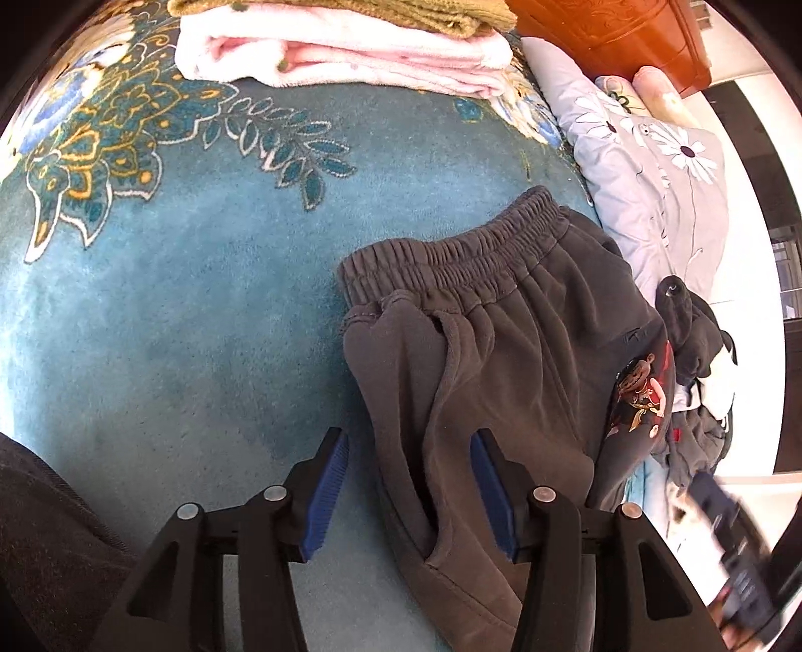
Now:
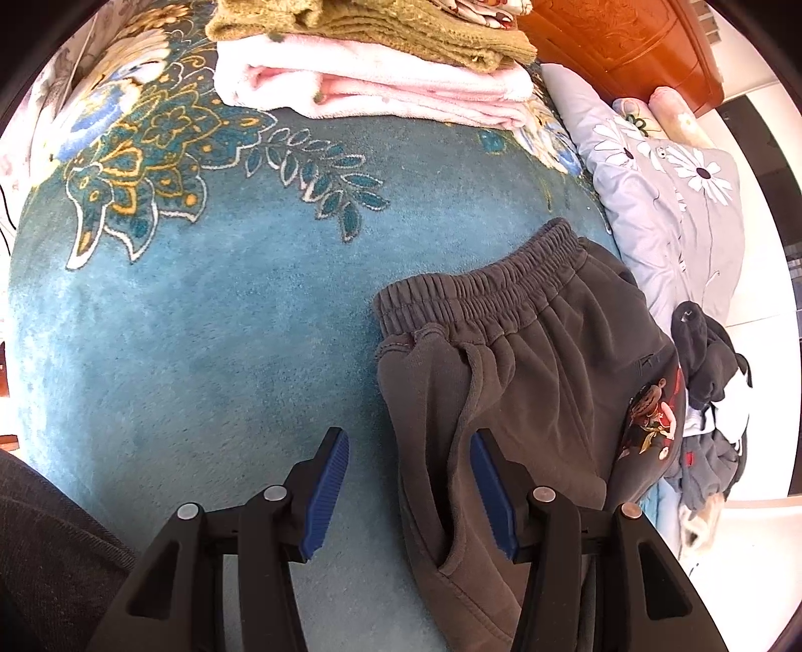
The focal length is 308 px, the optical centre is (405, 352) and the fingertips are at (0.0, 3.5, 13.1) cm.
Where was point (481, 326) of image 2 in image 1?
[456, 294]
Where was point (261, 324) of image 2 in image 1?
[217, 302]
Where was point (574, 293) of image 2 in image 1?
[556, 262]
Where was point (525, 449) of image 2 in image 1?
[506, 427]
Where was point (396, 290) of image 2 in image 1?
[361, 256]
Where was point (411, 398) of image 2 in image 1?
[381, 373]
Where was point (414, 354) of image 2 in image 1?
[381, 323]
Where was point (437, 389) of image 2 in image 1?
[410, 361]
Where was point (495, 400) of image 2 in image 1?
[474, 373]
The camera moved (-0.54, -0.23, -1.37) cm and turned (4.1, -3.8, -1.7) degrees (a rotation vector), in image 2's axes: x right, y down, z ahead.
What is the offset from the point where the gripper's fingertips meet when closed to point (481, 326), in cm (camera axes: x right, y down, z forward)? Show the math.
Match in image 1: (456, 294)
Lens distortion: small
Without the rotation = (456, 294) rotated by (-4.1, 3.8, 1.7) degrees = (478, 318)
Parallax in y = 318 - 326 = -8 px, too small to triangulate
Depth by eye: about 18.6 cm
Right of the camera = (x - centre x) * depth / focal length = (481 - 405) * 18.6 / 308 = 4.6 cm
Down from the camera = (y - centre y) * depth / focal length = (326 - 352) * 18.6 / 308 = -1.6 cm
From the fingertips = (right, down, depth) - fingertips = (4.6, -1.6, 18.6) - (0.0, 3.5, 13.1) = (4.6, -5.1, 5.5) cm
Is that point where the fingertips would close? no
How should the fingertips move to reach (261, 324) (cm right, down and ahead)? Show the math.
Match in image 1: (217, 302)
Lens distortion: too large to triangulate
Depth by eye: about 13.9 cm
Right of the camera: about -7.1 cm
Down from the camera: about -1.3 cm
From the fingertips = (right, down, depth) - fingertips = (-7.1, -1.3, 13.9) - (0.0, 3.5, 13.1) = (-7.1, -4.8, 0.8) cm
Is that point where the fingertips would close? no
